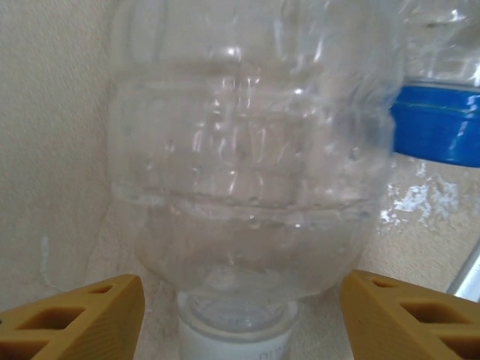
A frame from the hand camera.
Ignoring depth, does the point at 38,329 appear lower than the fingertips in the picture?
yes
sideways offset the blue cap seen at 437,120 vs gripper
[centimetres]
5.1 to the right
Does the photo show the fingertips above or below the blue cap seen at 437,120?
below
